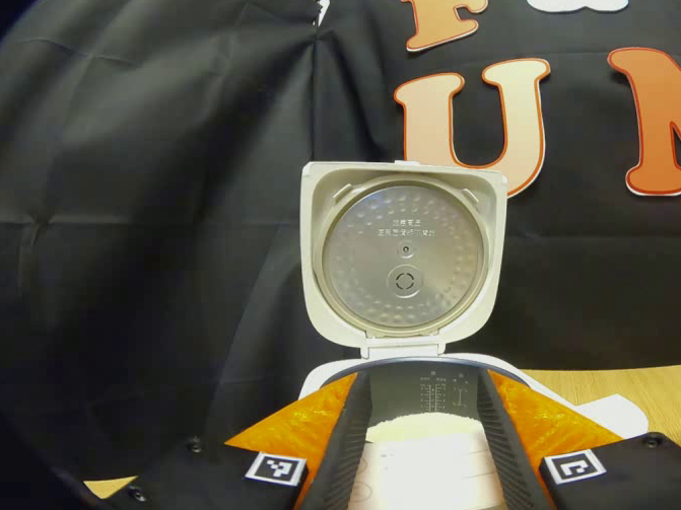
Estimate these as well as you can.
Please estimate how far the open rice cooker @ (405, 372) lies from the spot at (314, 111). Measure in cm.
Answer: It comes to 75.1 cm.
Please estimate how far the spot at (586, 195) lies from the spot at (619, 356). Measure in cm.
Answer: It comes to 37.1 cm.
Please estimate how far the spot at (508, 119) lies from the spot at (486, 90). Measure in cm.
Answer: It comes to 8.5 cm.
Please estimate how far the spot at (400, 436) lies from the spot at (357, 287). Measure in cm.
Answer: It comes to 21.8 cm.
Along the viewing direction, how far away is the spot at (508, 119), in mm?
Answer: Estimated at 461 mm.
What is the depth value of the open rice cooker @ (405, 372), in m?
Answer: The open rice cooker @ (405, 372) sits about 0.356 m away.
